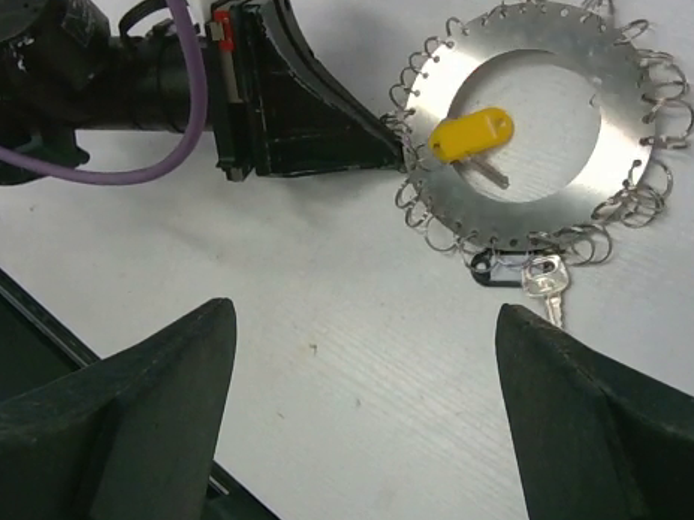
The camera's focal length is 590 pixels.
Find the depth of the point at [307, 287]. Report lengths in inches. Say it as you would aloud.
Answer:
Fifteen inches
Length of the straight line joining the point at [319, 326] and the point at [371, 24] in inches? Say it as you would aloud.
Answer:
Eight inches
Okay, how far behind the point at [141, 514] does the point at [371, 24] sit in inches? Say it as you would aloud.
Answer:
Twelve inches
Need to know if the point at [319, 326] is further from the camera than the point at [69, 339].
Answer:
No
